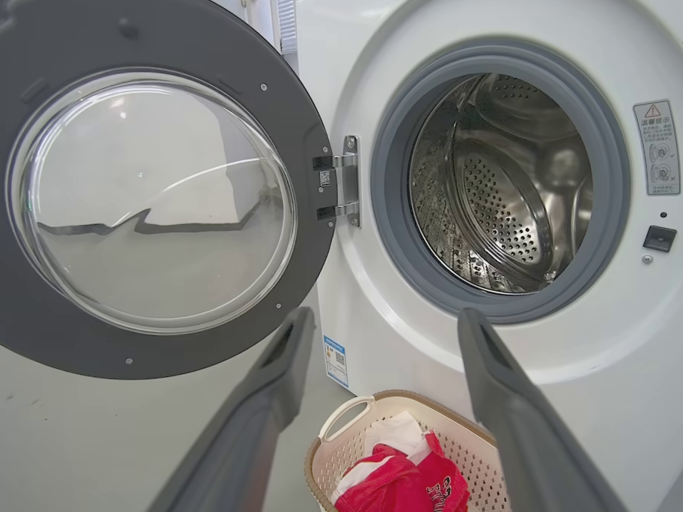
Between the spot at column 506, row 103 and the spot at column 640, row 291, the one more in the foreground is the spot at column 640, row 291.
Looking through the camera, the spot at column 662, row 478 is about 33 centimeters away.
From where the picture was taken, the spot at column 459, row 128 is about 67 centimeters away.
